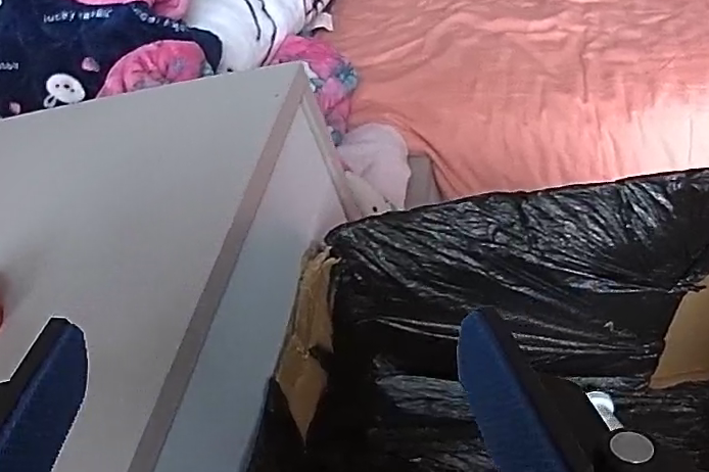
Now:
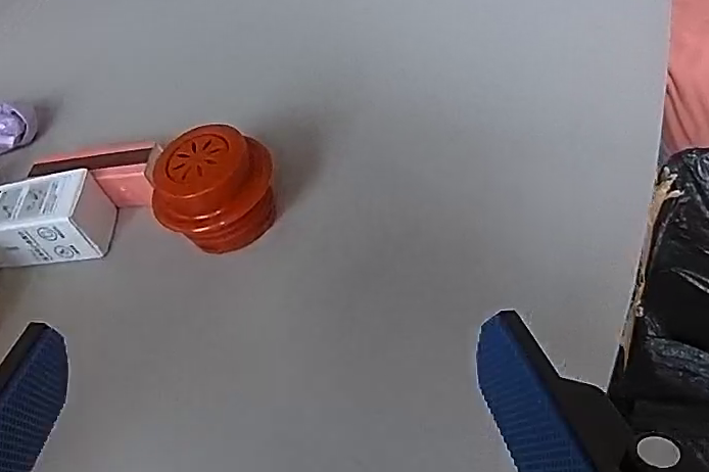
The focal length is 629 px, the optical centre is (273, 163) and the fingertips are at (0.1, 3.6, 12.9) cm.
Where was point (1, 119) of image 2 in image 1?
out of view
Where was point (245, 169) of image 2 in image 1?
out of view
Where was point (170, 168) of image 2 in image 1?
out of view
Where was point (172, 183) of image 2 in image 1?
out of view
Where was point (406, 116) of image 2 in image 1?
[81, 246]
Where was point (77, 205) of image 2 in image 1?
out of view
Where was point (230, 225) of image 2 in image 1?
out of view
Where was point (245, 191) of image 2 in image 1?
out of view
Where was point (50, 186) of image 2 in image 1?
out of view
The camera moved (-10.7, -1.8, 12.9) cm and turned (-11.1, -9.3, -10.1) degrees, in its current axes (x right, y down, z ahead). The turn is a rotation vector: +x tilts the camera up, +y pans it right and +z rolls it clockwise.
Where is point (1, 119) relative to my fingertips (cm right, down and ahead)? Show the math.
In image 1: out of view, so can't triangulate
Estimated depth ≈ 31.0 cm
Right of the camera ≈ -14.4 cm
Down from the camera ≈ -2.4 cm
From the fingertips = (right, down, depth) − fingertips = (-14.4, -2.4, 31.0) − (0.1, 3.6, 12.9) = (-14.5, -6.0, 18.1) cm
Between the fingers? no
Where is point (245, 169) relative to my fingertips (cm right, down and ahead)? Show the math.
In image 1: out of view, so can't triangulate
Estimated depth ≈ 20.7 cm
Right of the camera = (x − centre x) × depth ÷ focal length = (245 − 273) × 20.7 ÷ 629 = -0.9 cm
Down from the camera = (y − centre y) × depth ÷ focal length = (169 − 163) × 20.7 ÷ 629 = 0.2 cm
From the fingertips = (right, down, depth) − fingertips = (-0.9, 0.2, 20.7) − (0.1, 3.6, 12.9) = (-1.0, -3.4, 7.8) cm
Between the fingers? no
